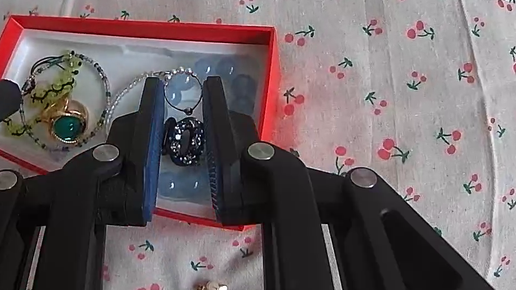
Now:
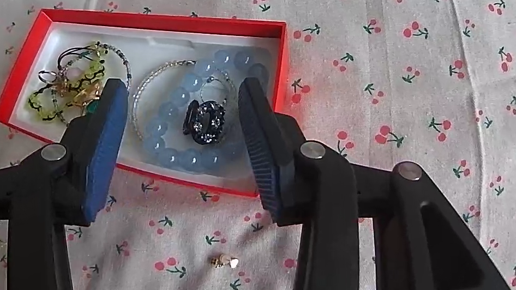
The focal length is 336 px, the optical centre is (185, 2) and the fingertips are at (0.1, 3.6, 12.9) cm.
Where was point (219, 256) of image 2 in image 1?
[205, 283]
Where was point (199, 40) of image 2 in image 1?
[176, 48]
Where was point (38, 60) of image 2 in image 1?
[8, 70]
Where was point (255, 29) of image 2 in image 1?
[238, 34]
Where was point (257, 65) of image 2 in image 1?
[242, 76]
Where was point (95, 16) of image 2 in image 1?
[68, 22]
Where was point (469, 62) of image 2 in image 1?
[479, 64]
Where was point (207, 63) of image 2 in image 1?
[185, 74]
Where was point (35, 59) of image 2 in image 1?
[6, 69]
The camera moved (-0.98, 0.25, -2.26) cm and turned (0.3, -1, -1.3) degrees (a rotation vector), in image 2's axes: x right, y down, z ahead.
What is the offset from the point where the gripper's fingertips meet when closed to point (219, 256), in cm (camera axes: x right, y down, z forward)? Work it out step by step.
Match in image 1: (205, 283)
Lens distortion: too large to triangulate
Depth ≈ 15.3 cm
Right of the camera ≈ 1.9 cm
Down from the camera ≈ 14.7 cm
Offset = (right, down, depth) - fingertips = (1.9, 14.7, 15.3) - (0.1, 3.6, 12.9) = (1.8, 11.1, 2.4) cm
Between the fingers? no
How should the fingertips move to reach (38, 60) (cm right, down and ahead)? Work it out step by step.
Match in image 1: (8, 70)
Lens distortion: too large to triangulate
Depth ≈ 23.0 cm
Right of the camera ≈ -10.9 cm
Down from the camera ≈ 4.3 cm
Offset = (right, down, depth) - fingertips = (-10.9, 4.3, 23.0) - (0.1, 3.6, 12.9) = (-11.0, 0.7, 10.1) cm
Between the fingers? no
